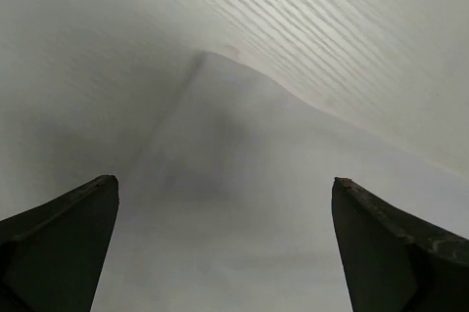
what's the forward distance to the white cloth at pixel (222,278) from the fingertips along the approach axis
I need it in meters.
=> Approximately 0.01 m
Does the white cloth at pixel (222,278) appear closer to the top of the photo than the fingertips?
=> No
